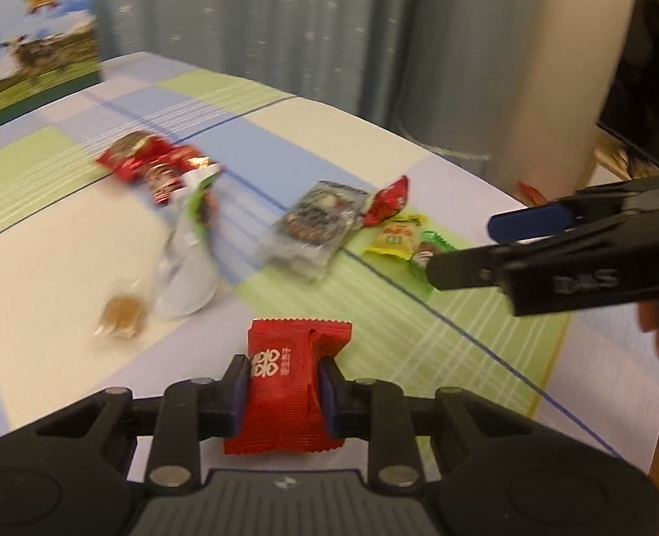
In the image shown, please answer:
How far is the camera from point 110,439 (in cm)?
6.8

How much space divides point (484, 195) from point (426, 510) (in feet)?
1.007

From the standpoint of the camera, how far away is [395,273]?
0.238 metres

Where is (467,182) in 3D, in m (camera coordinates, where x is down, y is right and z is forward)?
(-0.076, 0.124, 0.329)

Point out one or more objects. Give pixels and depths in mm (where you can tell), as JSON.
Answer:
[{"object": "long white-and-green wrapper", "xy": [191, 252]}, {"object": "checked tablecloth", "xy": [34, 273], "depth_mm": 199}, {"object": "small brown candy", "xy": [121, 313], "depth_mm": 180}, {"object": "red packet", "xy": [290, 383], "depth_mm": 135}, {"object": "grey-clear pack", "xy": [314, 229]}]

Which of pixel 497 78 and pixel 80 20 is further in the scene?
pixel 497 78

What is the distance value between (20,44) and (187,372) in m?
0.482

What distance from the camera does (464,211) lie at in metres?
0.295

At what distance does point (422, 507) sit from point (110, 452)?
0.204ft

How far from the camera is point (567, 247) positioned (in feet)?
0.391

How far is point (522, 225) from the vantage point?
22.3cm

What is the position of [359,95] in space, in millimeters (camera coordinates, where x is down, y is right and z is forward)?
(-537, 104, 1136)

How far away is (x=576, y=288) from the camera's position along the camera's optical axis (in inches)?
4.42

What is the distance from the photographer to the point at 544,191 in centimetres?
139.7

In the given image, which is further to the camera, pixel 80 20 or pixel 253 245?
pixel 80 20

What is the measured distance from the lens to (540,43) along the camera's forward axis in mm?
1076

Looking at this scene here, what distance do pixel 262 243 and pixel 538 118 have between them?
143.2cm

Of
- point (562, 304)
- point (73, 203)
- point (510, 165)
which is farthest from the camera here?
point (510, 165)
